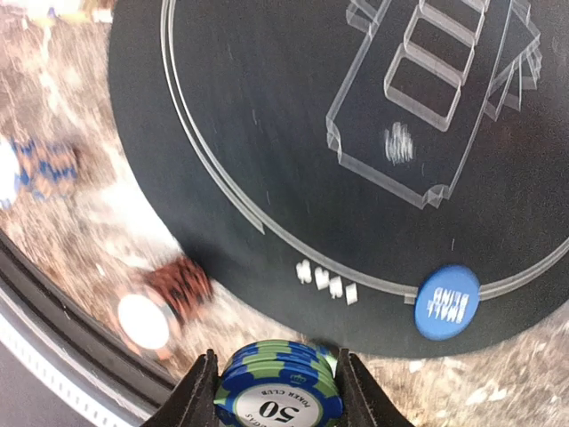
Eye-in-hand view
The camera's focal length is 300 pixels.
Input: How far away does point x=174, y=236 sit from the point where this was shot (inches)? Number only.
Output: 7.2
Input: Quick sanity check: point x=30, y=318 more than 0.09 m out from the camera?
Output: Yep.
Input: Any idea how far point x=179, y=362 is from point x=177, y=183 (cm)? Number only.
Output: 12.8
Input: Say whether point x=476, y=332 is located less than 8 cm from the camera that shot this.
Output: Nope.
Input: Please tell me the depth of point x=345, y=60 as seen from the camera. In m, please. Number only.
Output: 0.163
